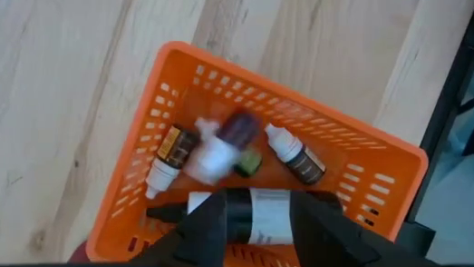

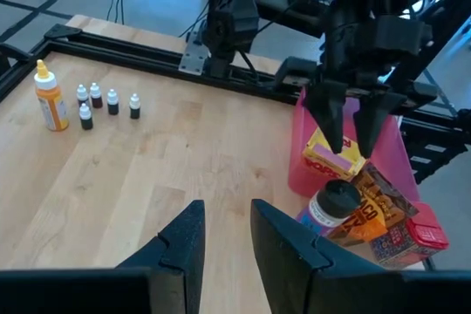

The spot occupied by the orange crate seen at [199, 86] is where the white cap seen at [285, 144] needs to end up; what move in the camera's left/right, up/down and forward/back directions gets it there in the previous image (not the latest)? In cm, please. left by 5.4 cm, up by 3.5 cm, back by 0.8 cm
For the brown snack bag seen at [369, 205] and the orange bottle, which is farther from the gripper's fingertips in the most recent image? the orange bottle
